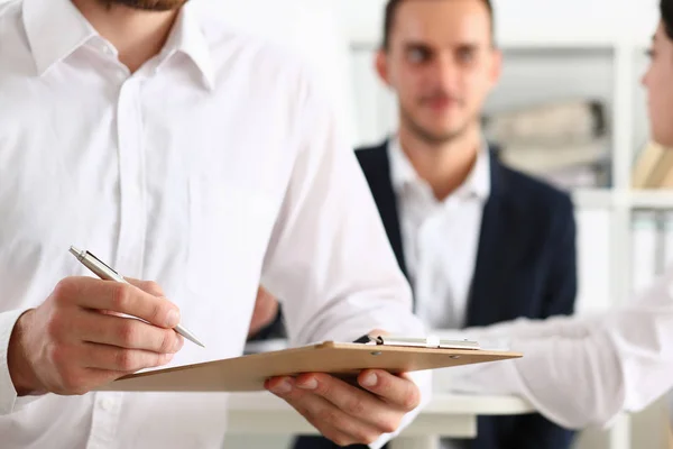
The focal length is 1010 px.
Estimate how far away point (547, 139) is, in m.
3.117
